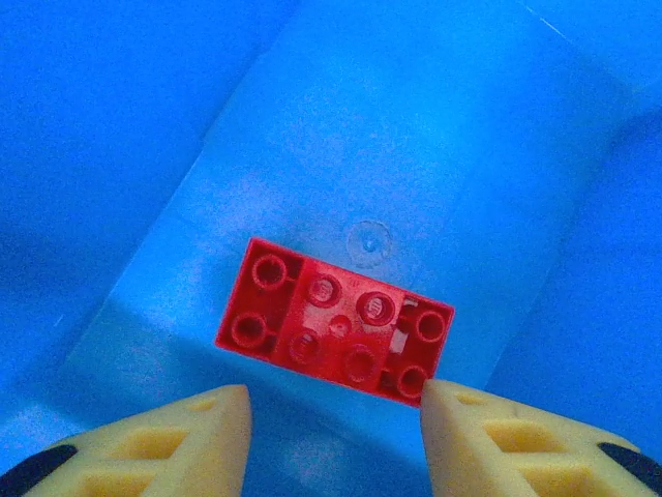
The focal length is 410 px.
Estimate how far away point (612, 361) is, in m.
0.112
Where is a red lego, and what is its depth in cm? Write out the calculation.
Position in the image: (308, 316)
Edge pixels: (234, 291), (437, 362)
Apparent span = √((437 − 234)² + (362 − 291)²) = 215 px
True span ≈ 6.3 cm
Distance = focal length × true span ÷ apparent span = 410 × 6.3 ÷ 215 = 12.0 cm
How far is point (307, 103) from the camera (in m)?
0.136
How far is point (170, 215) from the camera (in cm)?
12.6
